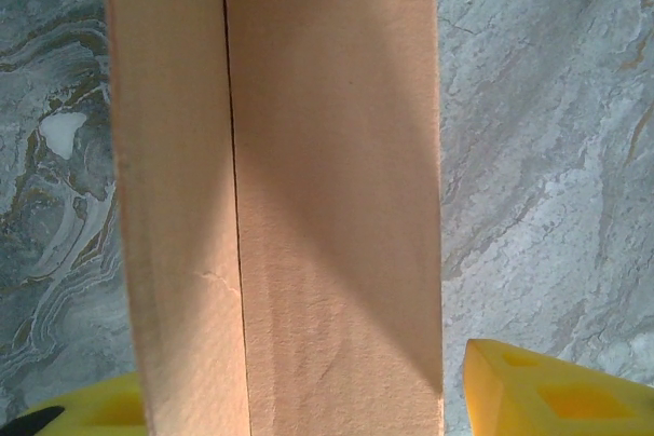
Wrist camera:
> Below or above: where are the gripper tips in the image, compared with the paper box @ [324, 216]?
below
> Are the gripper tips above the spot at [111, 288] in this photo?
no
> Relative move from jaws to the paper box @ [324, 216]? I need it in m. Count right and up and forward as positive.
[-0.006, 0.036, 0.001]
